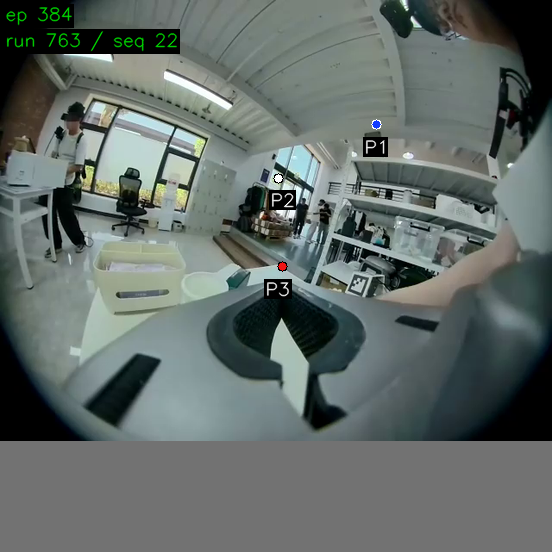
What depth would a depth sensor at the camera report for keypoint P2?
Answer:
5.05 meters.
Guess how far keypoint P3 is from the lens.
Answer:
2.20 meters.
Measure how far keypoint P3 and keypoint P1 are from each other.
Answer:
2.78 meters.
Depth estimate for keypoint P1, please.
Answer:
1.43 meters.
